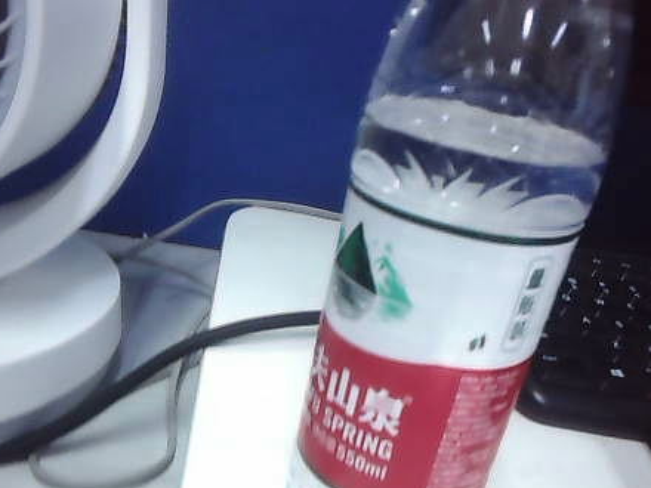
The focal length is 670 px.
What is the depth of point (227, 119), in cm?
51.8
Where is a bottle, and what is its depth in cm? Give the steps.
Location: (483, 144)
Edge pixels: (339, 236), (559, 285)
Size in the image = √((559 - 339)² + (285 - 236)²) = 225 px
Physical size ≈ 5.8 cm
Depth = focal length × physical size / size in the image = 670 × 5.8 / 225 = 17.3 cm
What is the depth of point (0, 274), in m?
0.332
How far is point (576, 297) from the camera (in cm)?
38.3
